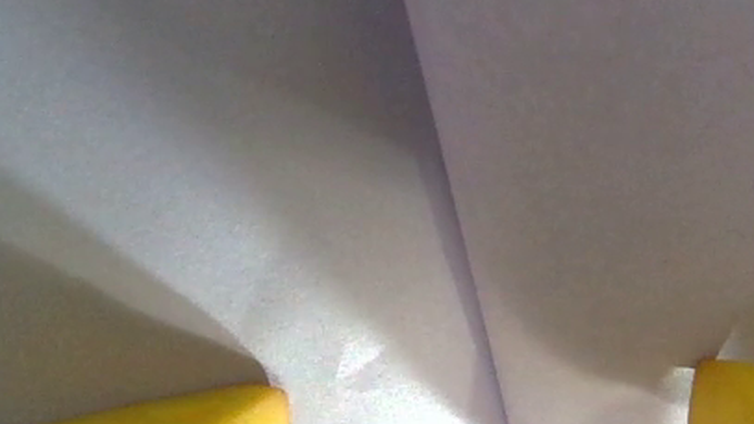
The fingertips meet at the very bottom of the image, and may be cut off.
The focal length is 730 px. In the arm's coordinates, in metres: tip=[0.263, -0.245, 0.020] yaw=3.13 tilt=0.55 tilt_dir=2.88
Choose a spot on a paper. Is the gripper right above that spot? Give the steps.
Paper: pixel (601, 19)
Spot straight below the gripper: (434, 350)
Gap right in the picture ≈ 0.019 m
Gap up in the picture ≈ 0.046 m
Picture right, in the arm's axes = (cos(yaw), sin(yaw)) = (cos(3.13), sin(3.13)) = (-1.000, 0.012)
Picture up, in the arm's axes = (-sin(yaw), cos(yaw)) = (-0.012, -1.000)
Move = gap right · picture right + gap up · picture up = 0.019 · (-1.000, 0.012) + 0.046 · (-0.012, -1.000) = (-0.020, -0.046) m
Target = tip + move = (0.263, -0.245) + (-0.020, -0.046) = (0.243, -0.291) m
Length of the move = √((-0.020)² + (-0.046)²) = 0.050 m
Lined up (within 0.02 m)? 0.050 ≥ 0.02, so no
